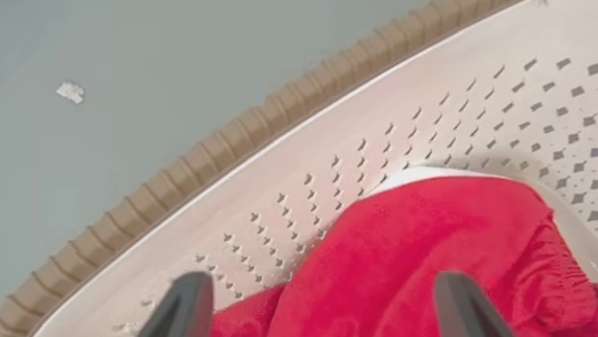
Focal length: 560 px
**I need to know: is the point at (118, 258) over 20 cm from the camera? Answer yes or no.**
no

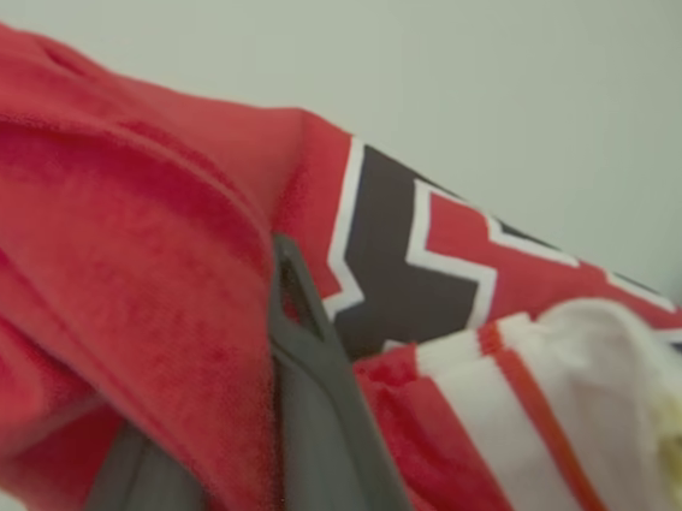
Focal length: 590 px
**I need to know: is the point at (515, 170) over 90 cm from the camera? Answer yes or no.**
no

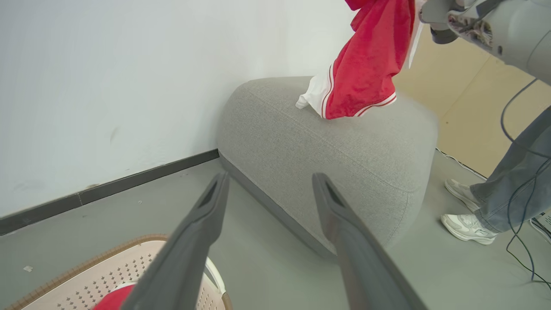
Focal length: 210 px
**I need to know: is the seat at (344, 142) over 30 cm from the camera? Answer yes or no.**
yes

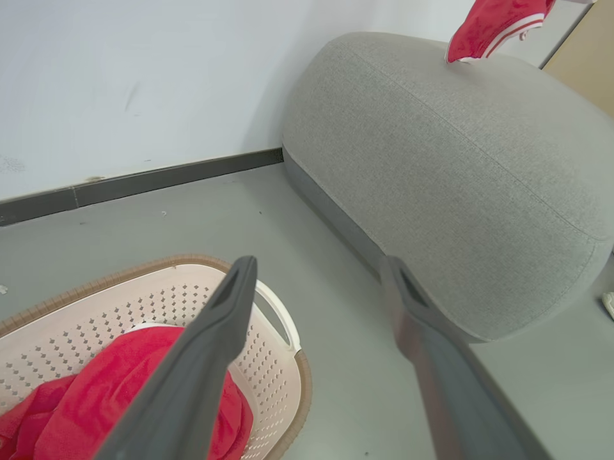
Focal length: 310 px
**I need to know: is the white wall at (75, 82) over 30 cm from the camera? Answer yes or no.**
yes

